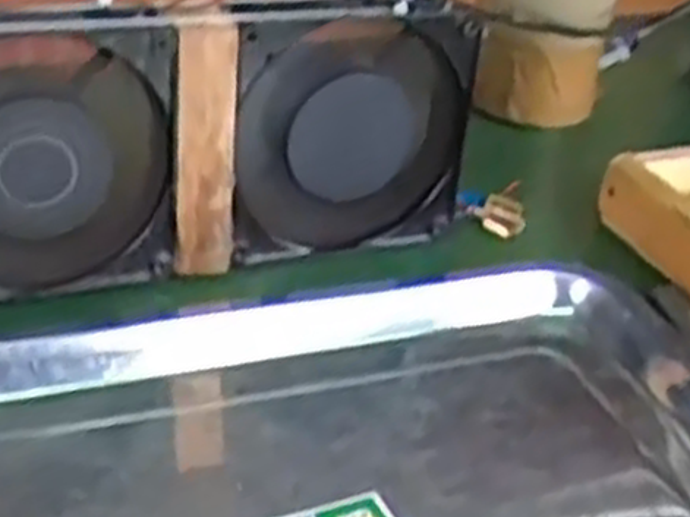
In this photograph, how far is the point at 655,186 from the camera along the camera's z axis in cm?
59.1

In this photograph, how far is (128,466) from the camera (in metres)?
0.437

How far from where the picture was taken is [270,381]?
19.62 inches

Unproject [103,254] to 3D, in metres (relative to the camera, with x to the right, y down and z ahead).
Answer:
(-0.109, -0.002, 0.531)

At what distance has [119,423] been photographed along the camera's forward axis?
463 mm

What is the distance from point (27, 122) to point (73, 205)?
4.2 cm

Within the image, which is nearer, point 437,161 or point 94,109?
point 94,109

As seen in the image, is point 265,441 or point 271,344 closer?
point 265,441

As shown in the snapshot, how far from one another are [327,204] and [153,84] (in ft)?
0.373

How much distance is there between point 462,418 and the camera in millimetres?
480

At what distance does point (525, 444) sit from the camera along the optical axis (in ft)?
1.530

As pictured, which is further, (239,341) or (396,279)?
(396,279)

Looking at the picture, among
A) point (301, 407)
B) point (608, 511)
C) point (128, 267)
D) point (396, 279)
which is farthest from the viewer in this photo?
point (396, 279)

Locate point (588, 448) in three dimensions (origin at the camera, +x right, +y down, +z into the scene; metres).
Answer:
(0.097, 0.076, 0.466)

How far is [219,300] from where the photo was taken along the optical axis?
1.865ft

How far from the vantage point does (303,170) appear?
559 millimetres

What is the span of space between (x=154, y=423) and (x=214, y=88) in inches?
5.80

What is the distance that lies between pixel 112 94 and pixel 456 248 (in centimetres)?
20.7

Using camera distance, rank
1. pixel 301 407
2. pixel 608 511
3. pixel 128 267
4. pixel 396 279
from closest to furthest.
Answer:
pixel 608 511
pixel 301 407
pixel 128 267
pixel 396 279

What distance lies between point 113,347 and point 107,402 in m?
0.024

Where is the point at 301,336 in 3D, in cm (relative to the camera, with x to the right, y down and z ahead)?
(-1.9, 3.4, 51.6)

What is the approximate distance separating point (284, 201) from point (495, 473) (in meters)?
0.185

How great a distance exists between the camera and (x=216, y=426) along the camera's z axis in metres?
0.461
